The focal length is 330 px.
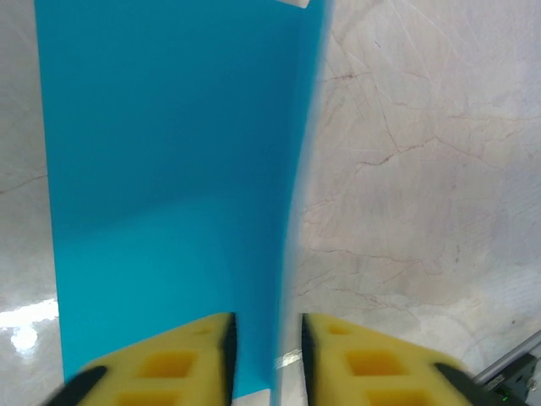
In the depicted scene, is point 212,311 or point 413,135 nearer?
point 212,311

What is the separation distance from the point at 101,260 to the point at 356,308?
154 mm

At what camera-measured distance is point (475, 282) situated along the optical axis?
0.946 ft

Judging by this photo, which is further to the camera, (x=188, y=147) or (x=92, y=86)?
(x=188, y=147)

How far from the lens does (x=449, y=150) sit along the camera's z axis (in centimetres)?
22.0

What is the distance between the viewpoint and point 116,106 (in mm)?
113

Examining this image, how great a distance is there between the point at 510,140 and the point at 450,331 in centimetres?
16.6

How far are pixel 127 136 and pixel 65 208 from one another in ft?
0.106

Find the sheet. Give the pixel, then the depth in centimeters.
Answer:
(169, 186), 13.0 centimeters

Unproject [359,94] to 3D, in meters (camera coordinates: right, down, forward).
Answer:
(0.048, -0.056, 0.168)

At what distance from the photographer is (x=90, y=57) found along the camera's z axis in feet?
0.348

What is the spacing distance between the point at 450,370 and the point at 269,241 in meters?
0.106

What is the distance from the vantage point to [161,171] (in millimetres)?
126

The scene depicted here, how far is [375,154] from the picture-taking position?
0.606 ft

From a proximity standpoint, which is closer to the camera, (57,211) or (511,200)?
(57,211)

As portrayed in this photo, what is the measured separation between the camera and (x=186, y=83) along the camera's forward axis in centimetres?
12.3

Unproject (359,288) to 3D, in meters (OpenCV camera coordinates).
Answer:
(0.058, 0.052, 0.206)

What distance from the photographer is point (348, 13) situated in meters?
0.153
